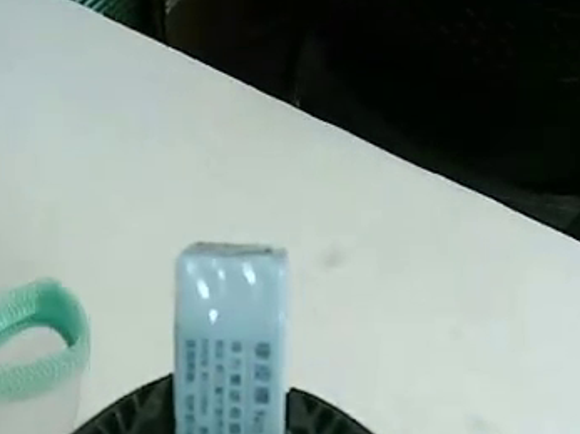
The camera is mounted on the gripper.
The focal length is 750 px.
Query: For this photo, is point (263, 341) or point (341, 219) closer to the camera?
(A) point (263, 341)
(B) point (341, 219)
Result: A
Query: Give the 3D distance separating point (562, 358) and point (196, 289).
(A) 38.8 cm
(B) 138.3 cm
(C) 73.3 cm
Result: A
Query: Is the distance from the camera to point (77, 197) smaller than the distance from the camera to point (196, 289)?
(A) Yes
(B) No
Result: B
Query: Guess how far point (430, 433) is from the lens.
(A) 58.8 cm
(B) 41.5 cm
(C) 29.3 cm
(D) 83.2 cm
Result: B
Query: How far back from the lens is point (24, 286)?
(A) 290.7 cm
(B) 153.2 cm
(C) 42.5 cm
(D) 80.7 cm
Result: C
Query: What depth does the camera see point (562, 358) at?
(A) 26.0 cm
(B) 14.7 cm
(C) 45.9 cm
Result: C
